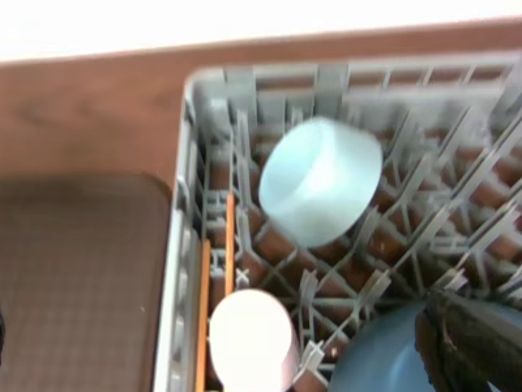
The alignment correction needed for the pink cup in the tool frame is 3.4 centimetres right and 15.8 centimetres down.
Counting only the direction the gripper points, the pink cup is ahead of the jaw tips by 13.4 centimetres.
